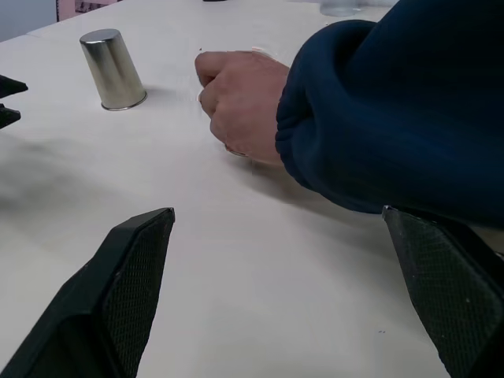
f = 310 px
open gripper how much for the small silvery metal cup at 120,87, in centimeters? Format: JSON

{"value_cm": 4.8}

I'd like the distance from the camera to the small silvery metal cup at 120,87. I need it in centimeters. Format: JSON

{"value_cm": 36.0}

